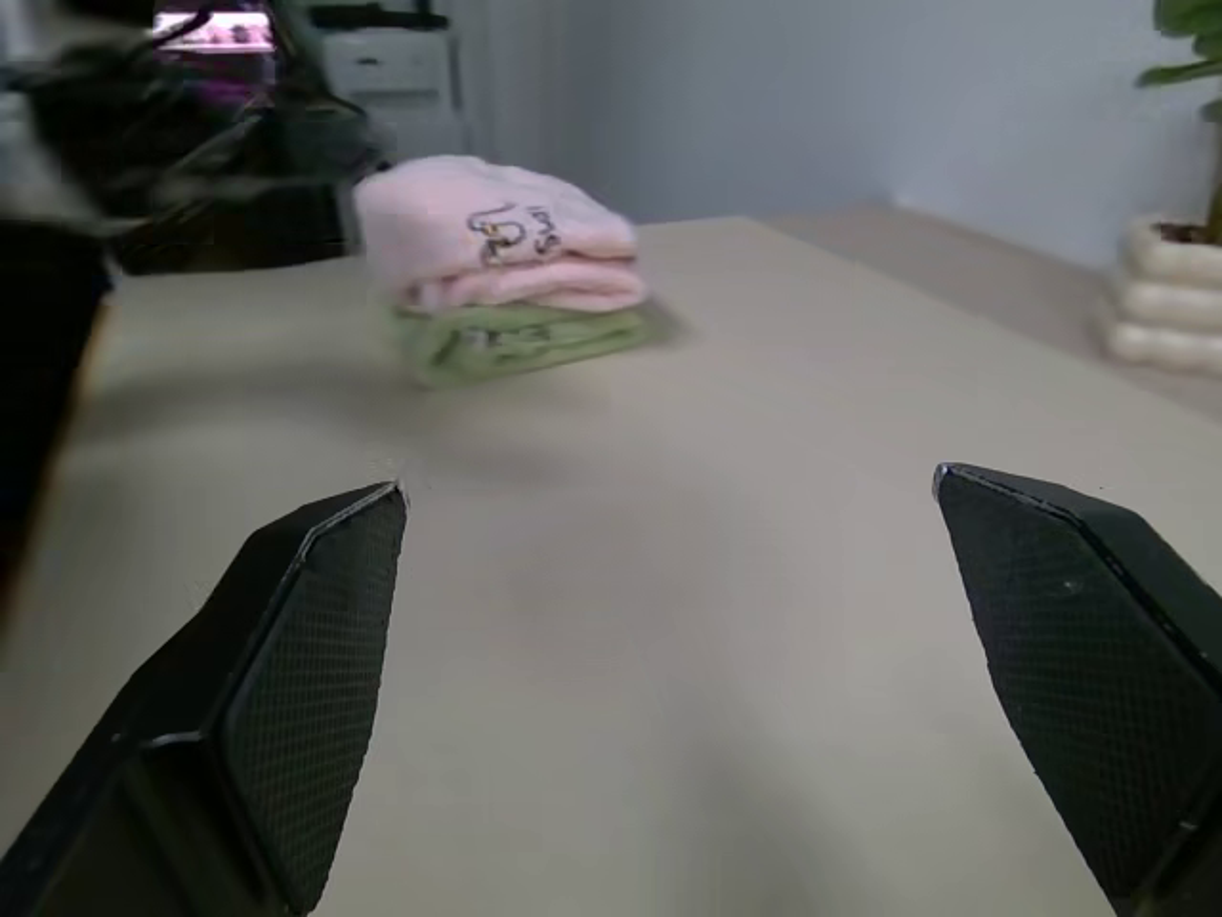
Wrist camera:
**Let's figure out how wide the folded light-green towel is. Tell me briefly.**
That'd be about 0.042 m.

**I want to know how far the folded light-green towel is from the camera. Tell me briefly.**
It's roughly 0.468 m from the lens.

